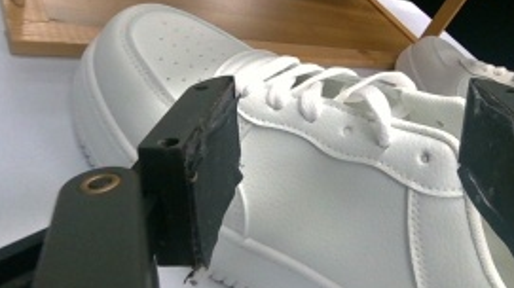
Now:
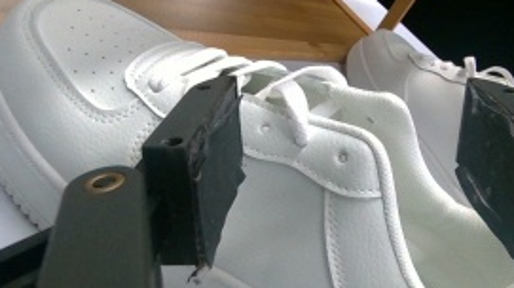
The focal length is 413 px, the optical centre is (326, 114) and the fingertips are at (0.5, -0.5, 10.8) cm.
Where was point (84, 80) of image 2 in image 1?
[176, 87]
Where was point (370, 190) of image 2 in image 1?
[453, 189]
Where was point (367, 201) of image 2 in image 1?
[449, 200]
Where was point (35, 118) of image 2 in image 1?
[134, 122]
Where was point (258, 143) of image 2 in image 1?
[342, 144]
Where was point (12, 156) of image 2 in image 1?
[114, 156]
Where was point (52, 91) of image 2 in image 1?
[149, 97]
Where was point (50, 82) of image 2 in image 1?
[147, 89]
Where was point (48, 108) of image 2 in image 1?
[146, 113]
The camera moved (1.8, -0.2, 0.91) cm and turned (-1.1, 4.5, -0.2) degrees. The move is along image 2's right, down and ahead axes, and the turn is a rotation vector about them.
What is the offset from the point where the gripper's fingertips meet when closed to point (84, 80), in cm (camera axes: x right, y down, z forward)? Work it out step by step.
Same point in image 1: (176, 87)
Lens distortion: small
Without the rotation = (176, 87) rotated by (1.1, -4.5, 0.2) degrees = (138, 77)
Shift in x = 138 − 84 = 54 px
Pixels from centre = 138 − 326 = -188 px
Depth = (focal length × move right − pixels from centre × move ahead) / shift = (413 × 1.8 − (-188) × 0.91) / 54 = (743.4 − (-171.08)) / 54 = 914.48 / 54 = 16.9 cm
Right of the camera = (x − centre x) × depth / focal length = (84 − 326) × 16.9 / 413 = -9.9 cm
Down from the camera = (y − centre y) × depth / focal length = (80 − 114) × 16.9 / 413 = -1.4 cm
Offset = (right, down, depth) − fingertips = (-9.9, -1.4, 16.9) − (0.5, -0.5, 10.8) = (-10.4, -0.9, 6.1) cm
If I closed now, would that point be between the fingertips? no
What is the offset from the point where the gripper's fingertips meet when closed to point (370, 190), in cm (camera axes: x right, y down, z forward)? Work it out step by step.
Same point in image 1: (453, 189)
Lens distortion: small
Without the rotation = (453, 189) rotated by (1.1, -4.5, 0.2) degrees = (418, 180)
Shift in x = 418 − 370 = 48 px
Pixels from centre = 418 − 326 = 92 px
Depth = (focal length × move right − pixels from centre × move ahead) / shift = (413 × 1.8 − 92 × 0.91) / 48 = (743.4 − 83.72) / 48 = 659.68 / 48 = 13.7 cm
Right of the camera = (x − centre x) × depth / focal length = (370 − 326) × 13.7 / 413 = 1.5 cm
Down from the camera = (y − centre y) × depth / focal length = (190 − 114) × 13.7 / 413 = 2.5 cm
Offset = (right, down, depth) − fingertips = (1.5, 2.5, 13.7) − (0.5, -0.5, 10.8) = (1.0, 3.0, 2.9) cm
If I closed now, would that point be between the fingertips? no
